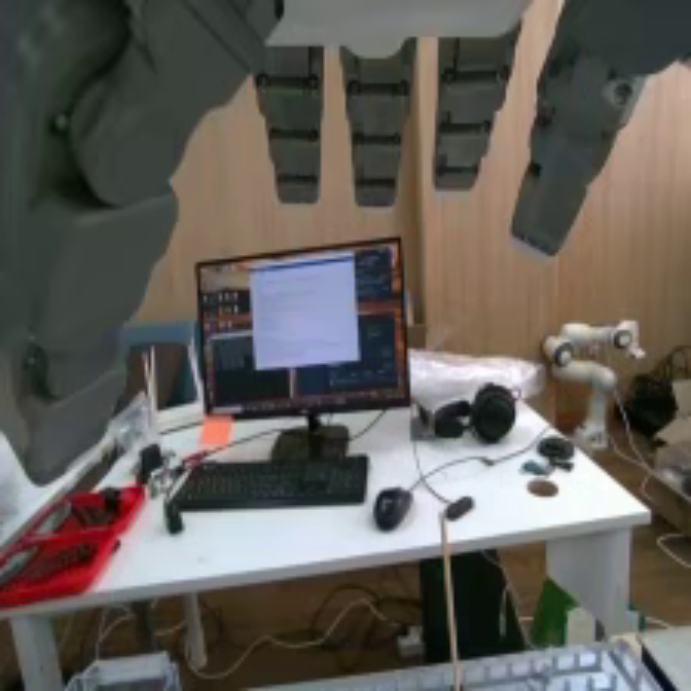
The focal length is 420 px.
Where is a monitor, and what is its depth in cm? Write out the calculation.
Pixel: (310, 334)
Opposite edges: (204, 349), (404, 336)
Apparent size = sqrt((404 - 204)^2 + (349 - 336)^2) = 200 px
True size: about 50.9 cm
Distance = focal length * true size / apparent size = 420 * 50.9 / 200 = 106.9 cm
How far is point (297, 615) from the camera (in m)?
1.634
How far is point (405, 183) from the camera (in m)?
2.567
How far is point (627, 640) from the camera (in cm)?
46.3
